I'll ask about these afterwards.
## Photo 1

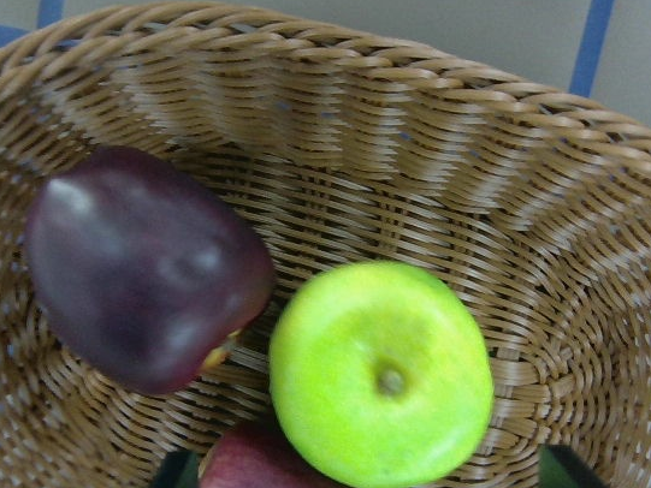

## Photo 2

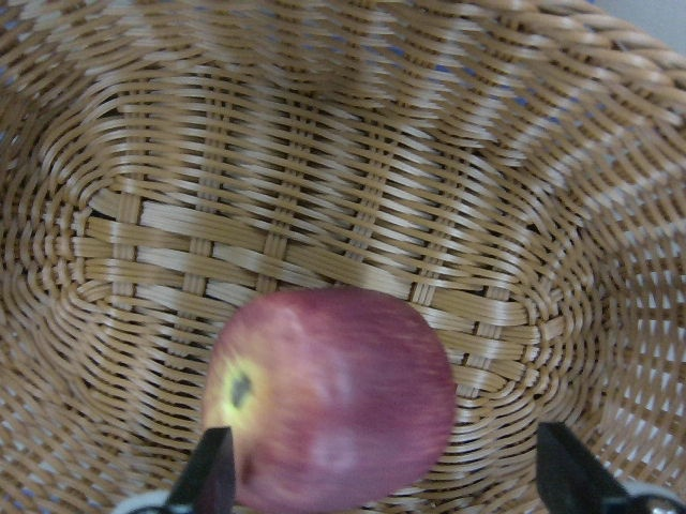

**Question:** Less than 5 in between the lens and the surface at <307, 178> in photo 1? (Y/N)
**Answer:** N

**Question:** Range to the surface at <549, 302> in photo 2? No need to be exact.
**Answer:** Maybe 9 in.

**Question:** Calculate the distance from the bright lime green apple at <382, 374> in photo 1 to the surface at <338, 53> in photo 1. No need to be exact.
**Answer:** That's roughly 4 in.

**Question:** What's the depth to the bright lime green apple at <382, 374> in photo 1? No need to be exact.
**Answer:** Looks like 8 in.

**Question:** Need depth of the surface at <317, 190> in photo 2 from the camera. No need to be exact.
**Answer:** Roughly 8 in.

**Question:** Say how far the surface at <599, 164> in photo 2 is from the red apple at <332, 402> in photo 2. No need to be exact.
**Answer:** approx 5 in

